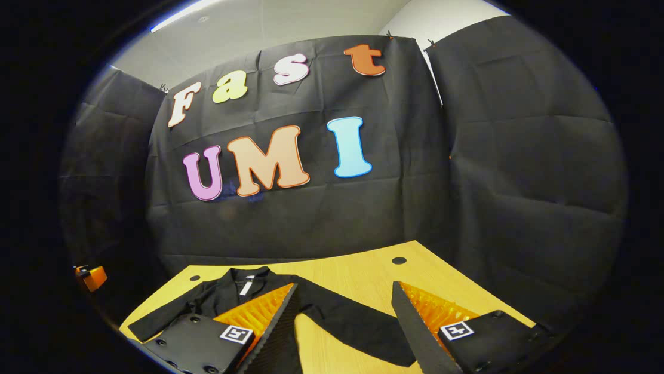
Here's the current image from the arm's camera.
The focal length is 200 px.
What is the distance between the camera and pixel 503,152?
640 millimeters.
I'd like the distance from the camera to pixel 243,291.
Around 511 millimeters.
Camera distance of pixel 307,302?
It's about 449 millimeters away.
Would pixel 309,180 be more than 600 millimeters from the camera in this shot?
yes
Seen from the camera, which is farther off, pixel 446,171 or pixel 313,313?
Farther: pixel 446,171
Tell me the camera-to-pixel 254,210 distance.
Looks like 896 millimeters.
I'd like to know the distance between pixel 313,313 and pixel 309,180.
It comes to 647 millimeters.
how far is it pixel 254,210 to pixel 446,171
Approximately 1005 millimeters.
